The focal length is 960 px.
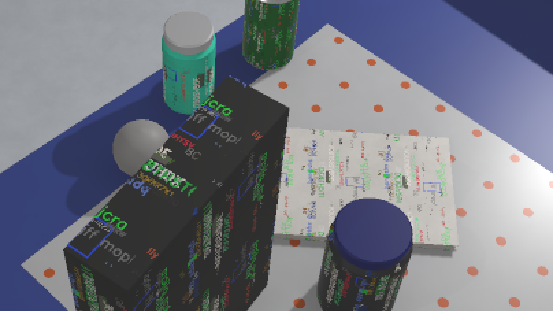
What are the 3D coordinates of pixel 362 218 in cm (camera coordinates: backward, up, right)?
(-93.7, -6.1, 8.3)

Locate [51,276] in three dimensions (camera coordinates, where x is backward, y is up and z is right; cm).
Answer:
(-102.3, -13.0, -24.3)

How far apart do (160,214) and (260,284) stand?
305 millimetres

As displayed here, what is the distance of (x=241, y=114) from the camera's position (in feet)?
2.60

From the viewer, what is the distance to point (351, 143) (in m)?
1.15

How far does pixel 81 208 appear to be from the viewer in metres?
1.08

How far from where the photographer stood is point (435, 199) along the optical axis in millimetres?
1109

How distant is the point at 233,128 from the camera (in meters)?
0.78

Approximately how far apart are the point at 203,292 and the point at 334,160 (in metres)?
0.34

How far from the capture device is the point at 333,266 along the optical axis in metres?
0.94

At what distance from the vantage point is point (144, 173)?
2.456 feet

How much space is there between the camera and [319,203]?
1094mm

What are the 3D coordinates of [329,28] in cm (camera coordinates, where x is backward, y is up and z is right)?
(-127.6, 16.7, 6.9)

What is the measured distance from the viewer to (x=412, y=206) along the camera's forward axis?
1.10m

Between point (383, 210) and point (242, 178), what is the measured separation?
0.21m
